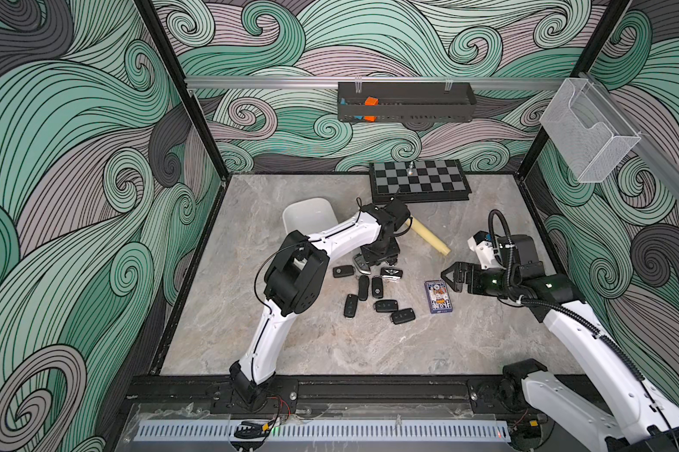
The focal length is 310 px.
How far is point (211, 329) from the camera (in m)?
0.86
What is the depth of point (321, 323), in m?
0.87
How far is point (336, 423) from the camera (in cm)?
71.5
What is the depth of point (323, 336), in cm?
84.4
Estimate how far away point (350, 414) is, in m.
0.73
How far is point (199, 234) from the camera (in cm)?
110.1
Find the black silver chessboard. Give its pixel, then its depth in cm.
(400, 181), 116.3 cm
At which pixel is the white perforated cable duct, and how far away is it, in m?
(392, 431), 0.707 m
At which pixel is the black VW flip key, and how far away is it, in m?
(378, 286), 0.925 m
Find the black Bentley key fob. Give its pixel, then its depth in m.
(387, 272), 0.952 m
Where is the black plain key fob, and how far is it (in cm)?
(364, 280), 93.6 cm
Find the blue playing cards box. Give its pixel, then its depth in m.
(437, 291), 0.903 m
